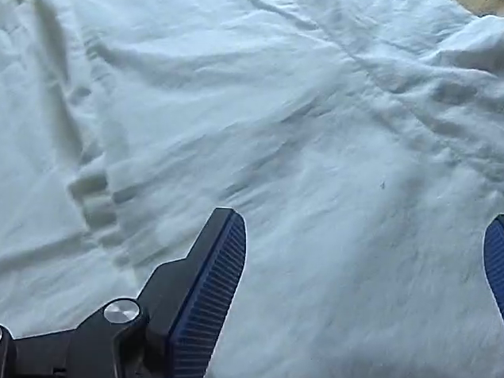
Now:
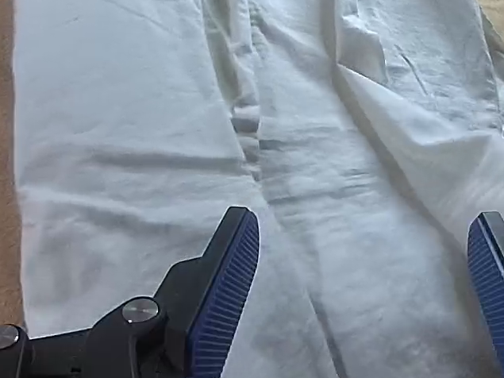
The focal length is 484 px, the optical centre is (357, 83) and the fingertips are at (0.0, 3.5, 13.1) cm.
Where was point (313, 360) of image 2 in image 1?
out of view
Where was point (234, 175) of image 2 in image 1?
[81, 253]
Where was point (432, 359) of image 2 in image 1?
out of view
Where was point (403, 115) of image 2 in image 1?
[289, 92]
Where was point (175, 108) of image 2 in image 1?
[11, 197]
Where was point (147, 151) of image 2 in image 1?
out of view
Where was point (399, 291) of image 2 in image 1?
[305, 329]
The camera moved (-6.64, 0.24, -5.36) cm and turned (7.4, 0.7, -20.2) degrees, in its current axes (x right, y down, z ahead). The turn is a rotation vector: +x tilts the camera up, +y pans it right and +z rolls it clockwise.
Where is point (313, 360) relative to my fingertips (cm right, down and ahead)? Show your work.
In image 1: out of view, so can't triangulate
Depth ≈ 15.1 cm
Right of the camera ≈ -1.5 cm
Down from the camera ≈ 9.8 cm
Offset = (right, down, depth) − fingertips = (-1.5, 9.8, 15.1) − (0.0, 3.5, 13.1) = (-1.5, 6.3, 2.0) cm
Between the fingers? no
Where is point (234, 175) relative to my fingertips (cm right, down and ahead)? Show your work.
In image 1: (81, 253)
Lens distortion: too large to triangulate
Depth ≈ 19.0 cm
Right of the camera ≈ -5.0 cm
Down from the camera ≈ 3.7 cm
Offset = (right, down, depth) − fingertips = (-5.0, 3.7, 19.0) − (0.0, 3.5, 13.1) = (-5.0, 0.2, 5.9) cm
Between the fingers? no
